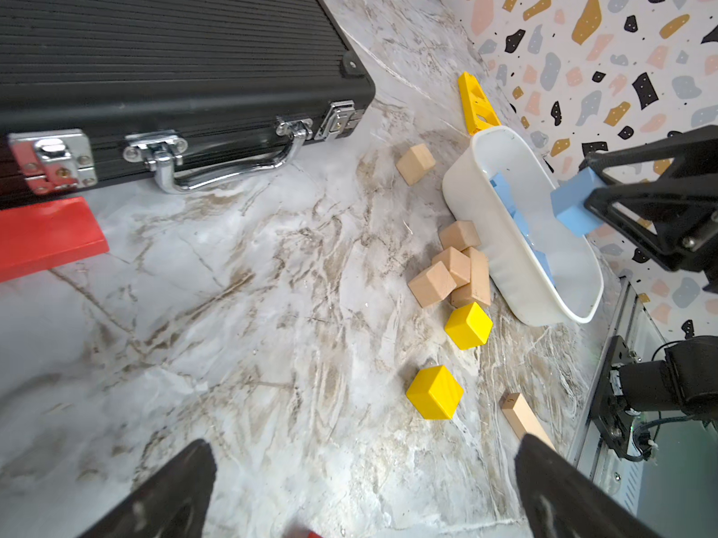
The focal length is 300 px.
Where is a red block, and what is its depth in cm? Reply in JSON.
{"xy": [38, 244], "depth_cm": 15.8}
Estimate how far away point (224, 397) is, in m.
0.191
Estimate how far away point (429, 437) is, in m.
0.260
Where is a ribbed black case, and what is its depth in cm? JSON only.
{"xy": [209, 70], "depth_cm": 19.2}
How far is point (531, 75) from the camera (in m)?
0.647
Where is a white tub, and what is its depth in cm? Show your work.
Location: (542, 304)
Edge pixels: (470, 143), (577, 321)
Span in pixels = sqrt((577 - 470)^2 + (321 - 143)^2) = 208 px
Real span ≈ 21.7 cm
Depth = focal length * real span / span in pixels = 300 * 21.7 / 208 = 31.3 cm
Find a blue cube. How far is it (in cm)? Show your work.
Location: (569, 197)
Edge pixels: (566, 182), (599, 226)
Span in pixels = sqrt((599 - 566)^2 + (226 - 182)^2) = 55 px
Real span ≈ 4.0 cm
Depth = focal length * real span / span in pixels = 300 * 4.0 / 55 = 21.8 cm
